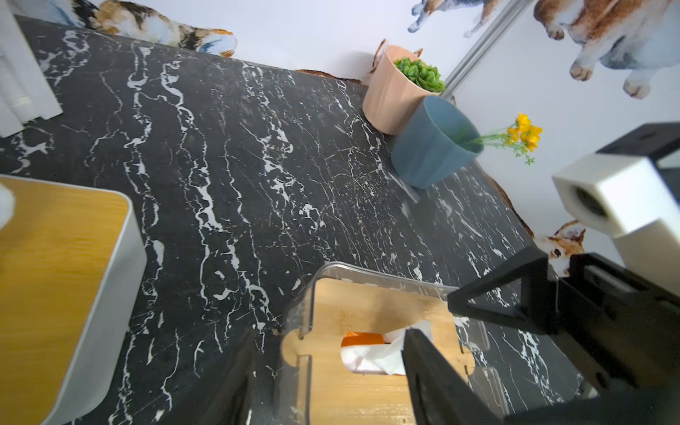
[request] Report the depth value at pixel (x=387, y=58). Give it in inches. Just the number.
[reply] 17.3
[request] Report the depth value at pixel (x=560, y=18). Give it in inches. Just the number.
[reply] 21.7
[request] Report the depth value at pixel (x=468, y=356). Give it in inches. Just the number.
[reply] 9.6
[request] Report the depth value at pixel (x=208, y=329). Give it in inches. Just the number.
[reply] 8.9
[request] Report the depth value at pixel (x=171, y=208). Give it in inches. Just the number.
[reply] 10.5
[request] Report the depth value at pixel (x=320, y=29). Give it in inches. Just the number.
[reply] 19.4
